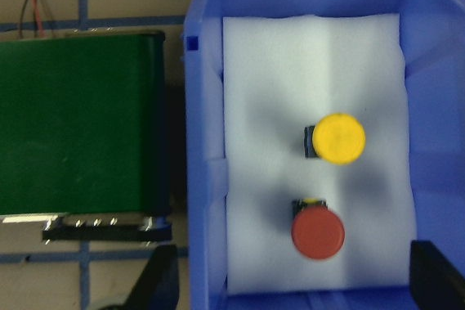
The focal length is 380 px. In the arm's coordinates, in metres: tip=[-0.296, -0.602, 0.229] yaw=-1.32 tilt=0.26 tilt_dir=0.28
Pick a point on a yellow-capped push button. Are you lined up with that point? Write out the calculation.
Yellow-capped push button: at (338, 134)
Going straight down, the gripper lands at: (279, 211)
Error right in the picture ≈ 0.041 m
Error up in the picture ≈ 0.061 m
Picture right, in the arm's axes = (cos(yaw), sin(yaw)) = (cos(-1.32), sin(-1.32)) = (0.248, -0.969)
Picture up, in the arm's axes = (-sin(yaw), cos(yaw)) = (0.969, 0.248)
Move = error right × picture right + error up × picture up = 0.041 × (0.248, -0.969) + 0.061 × (0.969, 0.248) = (0.069, -0.025) m
New position = tip + move = (-0.296, -0.602) + (0.069, -0.025) = (-0.227, -0.627) m
Distance to move = √(0.069² + (-0.025)²) = 0.073 m
Lined up (within 0.02 m)? 0.073 ≥ 0.02, so no
